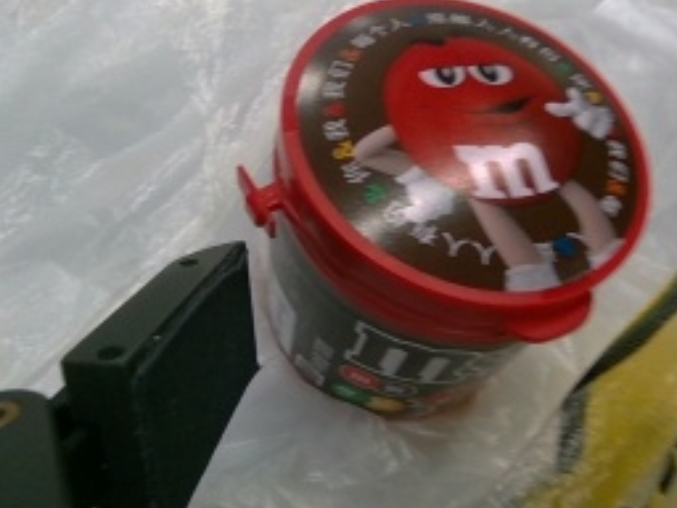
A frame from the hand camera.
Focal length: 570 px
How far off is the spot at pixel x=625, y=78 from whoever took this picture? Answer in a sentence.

From the viewpoint of this photo, the spot at pixel x=625, y=78 is 20.8 cm away.

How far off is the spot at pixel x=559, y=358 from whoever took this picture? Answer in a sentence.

From the viewpoint of this photo, the spot at pixel x=559, y=358 is 15.3 cm away.

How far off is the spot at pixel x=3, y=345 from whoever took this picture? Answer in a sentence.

From the viewpoint of this photo, the spot at pixel x=3, y=345 is 13.9 cm away.

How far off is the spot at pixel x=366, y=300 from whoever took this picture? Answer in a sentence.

From the viewpoint of this photo, the spot at pixel x=366, y=300 is 8.8 cm away.

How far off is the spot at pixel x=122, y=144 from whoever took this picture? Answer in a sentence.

From the viewpoint of this photo, the spot at pixel x=122, y=144 is 17.3 cm away.

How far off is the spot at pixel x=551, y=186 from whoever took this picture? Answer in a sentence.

From the viewpoint of this photo, the spot at pixel x=551, y=186 is 8.6 cm away.

